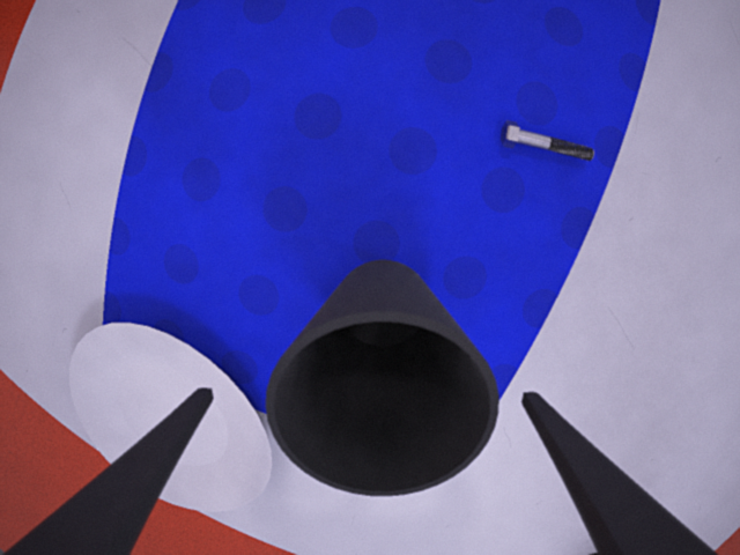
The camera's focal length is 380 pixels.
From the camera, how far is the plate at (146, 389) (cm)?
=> The depth is 23.5cm.
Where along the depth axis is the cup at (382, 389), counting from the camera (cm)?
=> Roughly 18.2cm.
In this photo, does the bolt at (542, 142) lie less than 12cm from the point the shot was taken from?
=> Nope
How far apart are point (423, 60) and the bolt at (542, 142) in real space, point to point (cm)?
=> My estimate is 7.4cm.
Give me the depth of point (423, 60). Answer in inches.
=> Point (423, 60) sits about 6.9in away.
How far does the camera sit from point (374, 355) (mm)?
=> Point (374, 355) sits about 208mm away.
